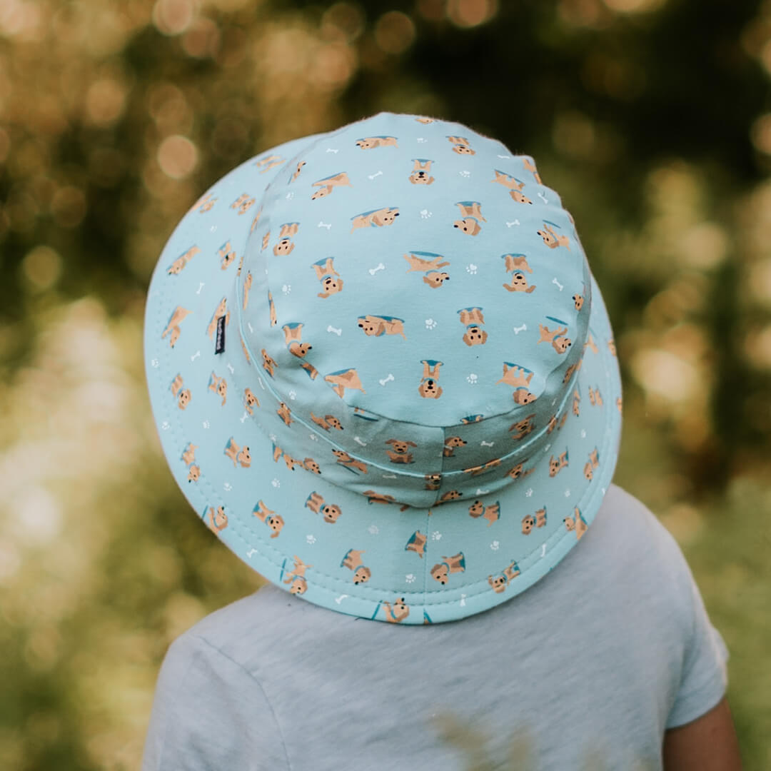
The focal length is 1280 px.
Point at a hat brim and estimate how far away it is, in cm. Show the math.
Position in the image: (365, 530)
Endpoints: (145, 334), (550, 569)
Apparent size = sqrt((550 - 145)^2 + (569 - 334)^2) = 468 px
Actual size ≈ 25.6 cm
Distance = focal length * actual size / apparent size = 1280 * 25.6 / 468 = 70.0 cm
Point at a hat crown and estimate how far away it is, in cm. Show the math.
Position in the image: (412, 308)
Endpoints: (359, 123), (467, 495)
Apparent size = sqrt((467 - 359)^2 + (495 - 123)^2) = 387 px
Actual size ≈ 18.8 cm
Distance = focal length * actual size / apparent size = 1280 * 18.8 / 387 = 62.2 cm
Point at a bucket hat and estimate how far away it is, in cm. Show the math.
Position in the image: (384, 371)
Endpoints: (291, 143), (484, 606)
Apparent size = sqrt((484 - 291)^2 + (606 - 143)^2) = 502 px
Actual size ≈ 25.5 cm
Distance = focal length * actual size / apparent size = 1280 * 25.5 / 502 = 65.0 cm
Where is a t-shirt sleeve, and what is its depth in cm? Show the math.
Position in the image: (700, 666)
Endpoints: (683, 558), (695, 719)
Apparent size = sqrt((695 - 683)^2 + (719 - 558)^2) = 161 px
Actual size ≈ 9.9 cm
Distance = focal length * actual size / apparent size = 1280 * 9.9 / 161 = 78.7 cm
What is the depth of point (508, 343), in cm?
61.2
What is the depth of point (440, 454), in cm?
61.8
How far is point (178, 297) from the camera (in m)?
0.77
